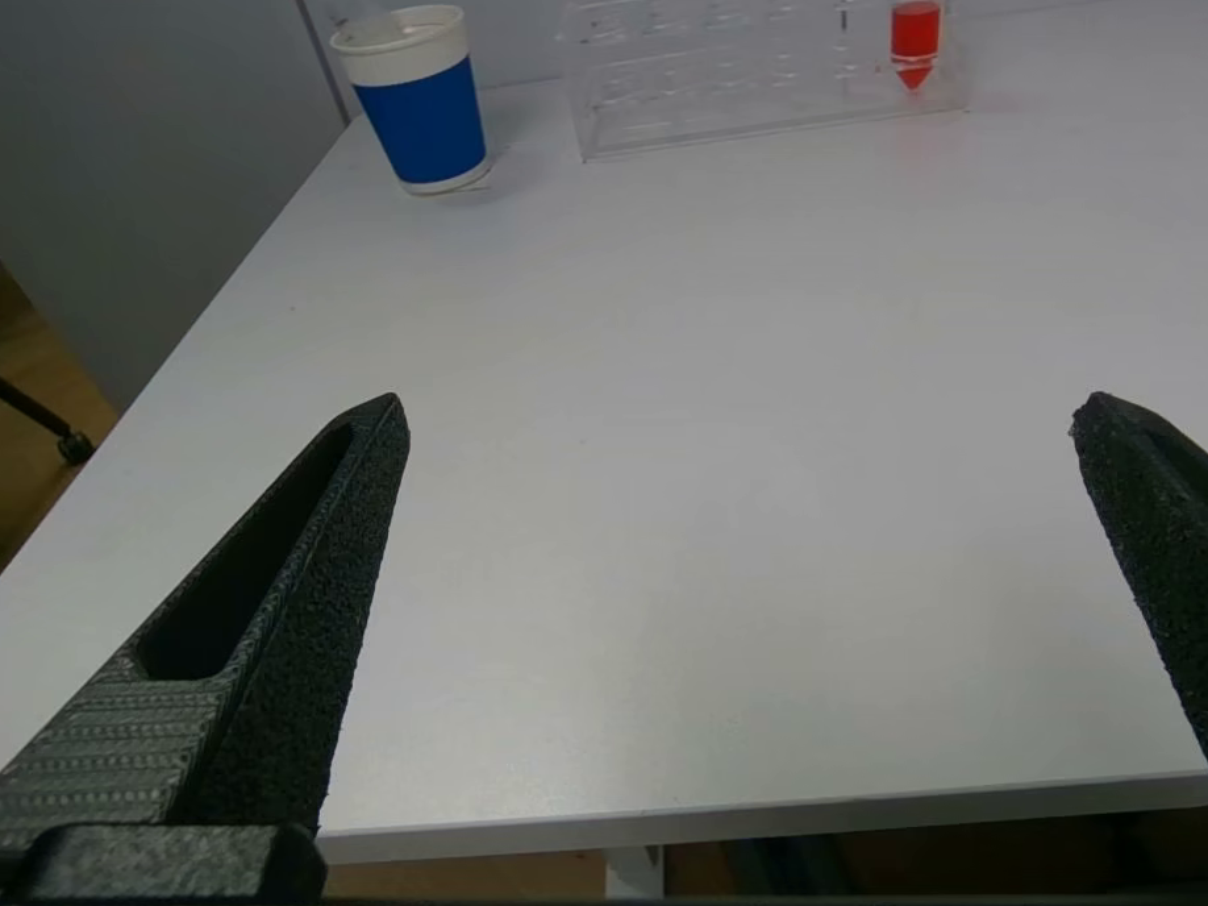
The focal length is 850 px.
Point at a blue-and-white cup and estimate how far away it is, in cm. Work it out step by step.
Position in the image: (407, 63)
Edge pixels: (369, 120), (473, 83)
Size in the image = √((473 − 369)² + (120 − 83)²) = 110 px
True size ≈ 6.5 cm
Distance from the camera = focal length × true size / size in the image = 850 × 6.5 / 110 = 50.2 cm
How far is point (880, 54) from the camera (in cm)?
53.5
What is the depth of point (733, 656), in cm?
24.7
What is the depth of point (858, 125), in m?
0.521
